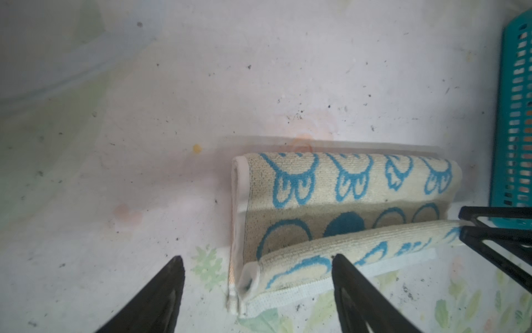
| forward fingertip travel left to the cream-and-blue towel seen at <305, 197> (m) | 0.056 |
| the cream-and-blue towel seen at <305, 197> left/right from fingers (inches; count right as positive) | +1.5 |
